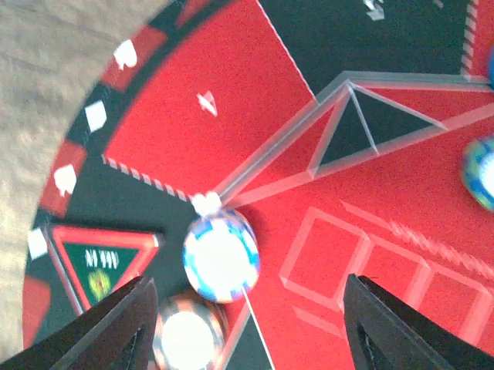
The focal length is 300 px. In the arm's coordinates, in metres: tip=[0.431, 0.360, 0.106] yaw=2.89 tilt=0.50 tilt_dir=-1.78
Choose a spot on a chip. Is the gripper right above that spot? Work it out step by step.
Chip: pixel (221, 264)
Going straight down, the gripper lands at: (252, 258)
Error right in the picture ~ -0.017 m
Error up in the picture ~ -0.003 m
Picture right, in the arm's axes = (cos(yaw), sin(yaw)) = (cos(2.89), sin(2.89)) = (-0.969, 0.249)
Picture up, in the arm's axes = (-sin(yaw), cos(yaw)) = (-0.249, -0.969)
Move = error right * picture right + error up * picture up = -0.017 * (-0.969, 0.249) + (-0.003) * (-0.249, -0.969) = (0.017, -0.001) m
Goal = tip + move = (0.431, 0.360) + (0.017, -0.001) = (0.448, 0.359) m
Length of the move = sqrt(0.017**2 + (-0.001)**2) = 0.017 m
Lined up (within 0.02 m)? 0.017 < 0.02, so yes
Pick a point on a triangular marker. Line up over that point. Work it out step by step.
Triangular marker: pixel (100, 260)
Going straight down, the gripper lands at: (252, 258)
Error right in the picture ~ -0.090 m
Error up in the picture ~ -0.004 m
Picture right, in the arm's axes = (cos(yaw), sin(yaw)) = (cos(2.89), sin(2.89)) = (-0.969, 0.249)
Picture up, in the arm's axes = (-sin(yaw), cos(yaw)) = (-0.249, -0.969)
Move = error right * picture right + error up * picture up = -0.090 * (-0.969, 0.249) + (-0.004) * (-0.249, -0.969) = (0.088, -0.019) m
Goal = tip + move = (0.431, 0.360) + (0.088, -0.019) = (0.519, 0.341) m
Length of the move = sqrt(0.088**2 + (-0.019)**2) = 0.090 m
Already lined up (within 0.02 m)? 0.090 >= 0.02, so no
